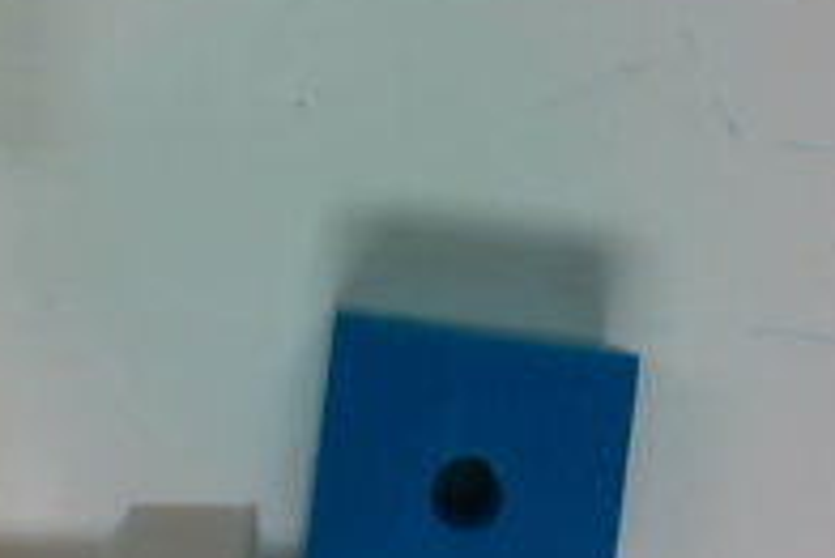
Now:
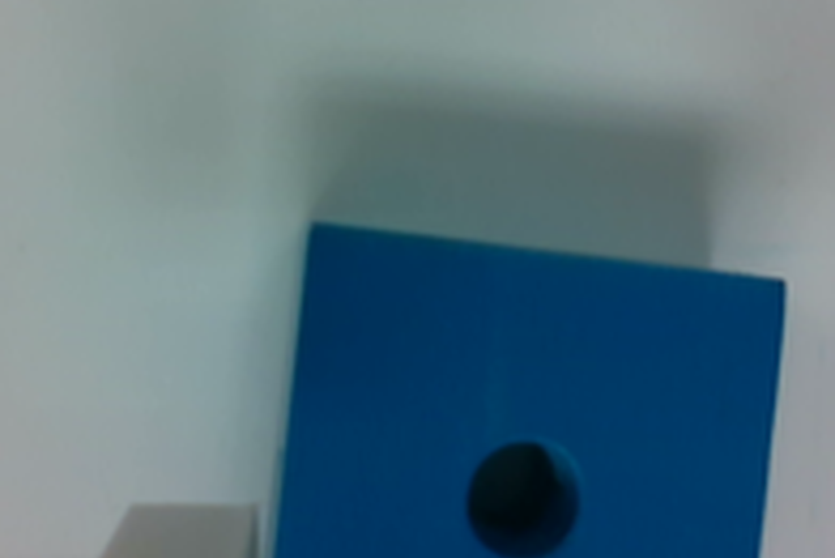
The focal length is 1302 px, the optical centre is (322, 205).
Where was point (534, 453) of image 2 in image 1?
[479, 461]
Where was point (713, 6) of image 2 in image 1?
[609, 162]
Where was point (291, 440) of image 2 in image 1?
[321, 451]
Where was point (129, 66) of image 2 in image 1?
[218, 199]
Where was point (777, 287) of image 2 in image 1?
[633, 360]
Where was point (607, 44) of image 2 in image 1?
[537, 187]
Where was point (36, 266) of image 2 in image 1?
[155, 330]
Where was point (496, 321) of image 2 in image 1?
[452, 378]
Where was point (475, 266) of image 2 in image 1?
[439, 343]
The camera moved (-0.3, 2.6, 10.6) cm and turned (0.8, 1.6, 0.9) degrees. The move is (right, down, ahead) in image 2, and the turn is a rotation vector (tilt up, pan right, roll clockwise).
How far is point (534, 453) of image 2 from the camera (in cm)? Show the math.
Match in image 1: (479, 461)
Lens distortion: small
With the camera's turn undone = (479, 461) rotated by (-0.8, -1.6, -0.9) degrees = (447, 477)
Shift in x = 447 - 534 = -87 px
Pixels from centre = 447 - 322 = 125 px
Depth = (focal length * move right - pixels from centre * move ahead) / shift = (1302 * (-0.3) - 125 * 10.6) / (-87) = (-390.6 - 1325) / (-87) = -1715.6 / (-87) = 19.7 cm
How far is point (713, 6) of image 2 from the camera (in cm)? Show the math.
Match in image 1: (609, 162)
Lens distortion: small
With the camera's turn undone = (609, 162) rotated by (-0.8, -1.6, -0.9) degrees = (570, 176)
Shift in y = 176 - 6 = 170 px
Pixels from centre = 176 - 205 = -29 px
Depth = (focal length * move down - pixels from centre * move ahead) / shift = (1302 * 2.6 - (-29) * 10.6) / 170 = (3385.2 - (-307.4)) / 170 = 3692.6 / 170 = 21.7 cm
